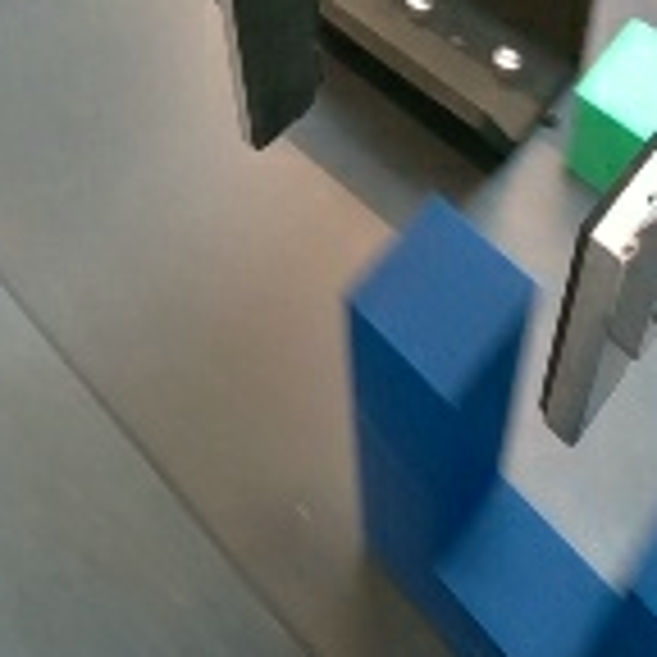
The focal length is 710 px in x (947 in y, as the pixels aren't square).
Of the pair the spot at pixel (631, 463) and the spot at pixel (184, 93), the one farther out is the spot at pixel (184, 93).
Between the spot at pixel (280, 485) and the spot at pixel (517, 152), the greater distance from the camera belongs to the spot at pixel (517, 152).
From the viewpoint of this photo, the spot at pixel (280, 613) is 8.8 in away.
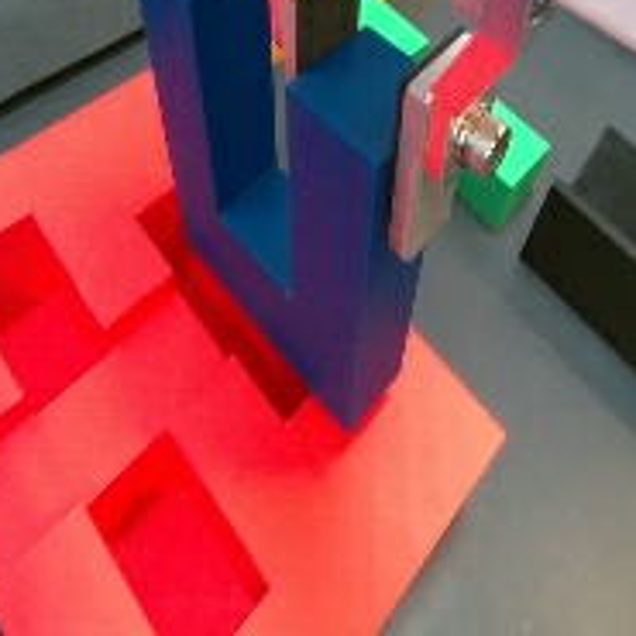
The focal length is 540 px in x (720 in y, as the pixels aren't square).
Of the pair the spot at pixel (445, 311) and the spot at pixel (228, 448), the one farther out is the spot at pixel (445, 311).
Between the spot at pixel (428, 527) and the spot at pixel (273, 373), the greater distance from the camera belongs to the spot at pixel (273, 373).
From the viewpoint of this photo, the spot at pixel (348, 455) is 8.1 in away.
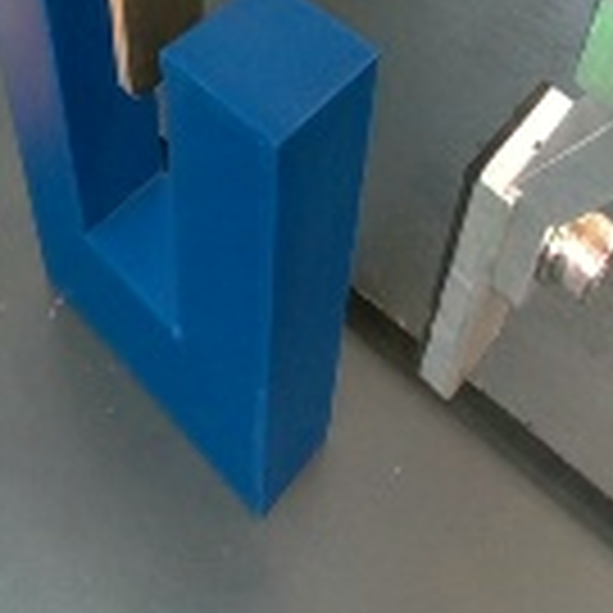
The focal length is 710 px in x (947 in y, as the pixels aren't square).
Of the pair the spot at pixel (551, 351) and the spot at pixel (451, 370), the one farther out is the spot at pixel (551, 351).
Between the spot at pixel (479, 501) and the spot at pixel (329, 170), the greater distance from the camera belongs to the spot at pixel (479, 501).
From the viewpoint of this photo, the spot at pixel (206, 224) is 5.9 in away.
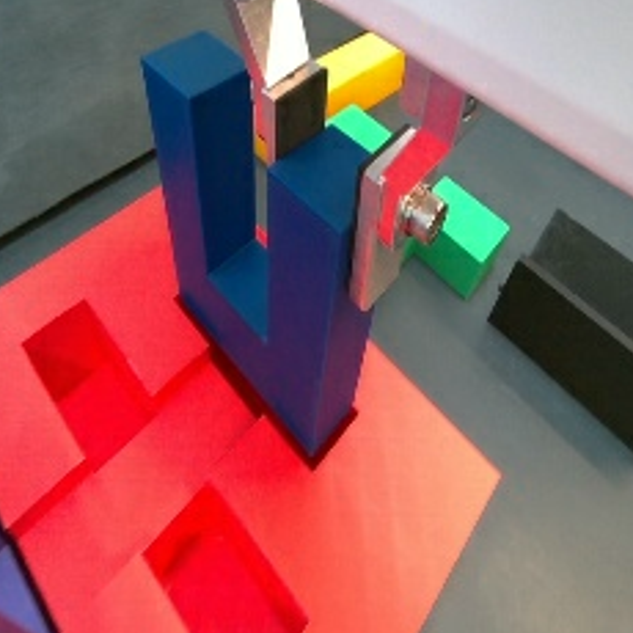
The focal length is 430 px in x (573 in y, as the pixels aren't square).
Of the pair the spot at pixel (301, 78) and the spot at pixel (207, 405), the one farther out is the spot at pixel (207, 405).
Between the spot at pixel (334, 312) and the spot at pixel (218, 411), the greater distance from the camera belongs to the spot at pixel (218, 411).
From the viewpoint of this photo, the spot at pixel (125, 240) is 9.6 in away.
